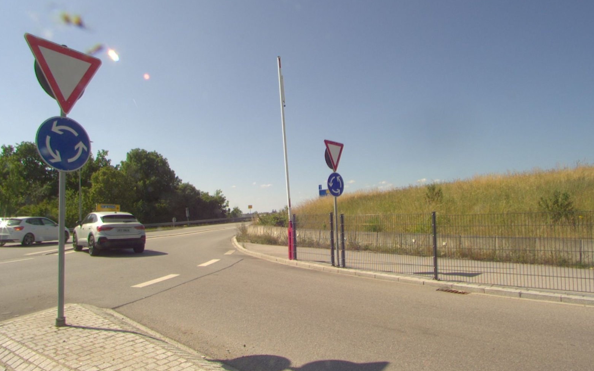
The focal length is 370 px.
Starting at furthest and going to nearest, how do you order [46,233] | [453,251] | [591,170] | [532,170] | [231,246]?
[532,170] > [591,170] > [46,233] > [231,246] > [453,251]

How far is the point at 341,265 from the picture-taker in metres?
9.97

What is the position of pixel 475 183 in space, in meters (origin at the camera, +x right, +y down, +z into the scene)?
(10.33, -0.10, 22.44)

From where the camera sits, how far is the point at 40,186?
161 feet

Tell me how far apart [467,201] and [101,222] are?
16.2 meters

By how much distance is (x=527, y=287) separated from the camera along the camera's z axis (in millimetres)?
7190

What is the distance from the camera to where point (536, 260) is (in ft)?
34.8

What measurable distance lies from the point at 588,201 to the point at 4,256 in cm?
2138

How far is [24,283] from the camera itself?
7.38 metres

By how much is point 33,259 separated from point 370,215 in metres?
15.1

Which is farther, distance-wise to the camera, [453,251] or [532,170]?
[532,170]

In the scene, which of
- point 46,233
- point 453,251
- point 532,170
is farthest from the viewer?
point 532,170

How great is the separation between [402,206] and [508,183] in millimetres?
6320

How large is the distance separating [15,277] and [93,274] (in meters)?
1.72

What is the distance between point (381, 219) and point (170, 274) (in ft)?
40.9

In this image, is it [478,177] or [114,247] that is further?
[478,177]

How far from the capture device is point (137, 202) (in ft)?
191

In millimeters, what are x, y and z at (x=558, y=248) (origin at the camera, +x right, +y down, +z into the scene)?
(7026, 1650, 10435)

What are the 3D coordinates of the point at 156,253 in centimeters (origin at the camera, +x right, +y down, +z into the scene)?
(-518, 240, 1329)

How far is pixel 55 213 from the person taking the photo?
41.4 metres

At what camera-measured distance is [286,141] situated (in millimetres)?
11241

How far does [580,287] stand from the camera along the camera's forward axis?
7.35 metres

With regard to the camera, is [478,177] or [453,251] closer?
[453,251]
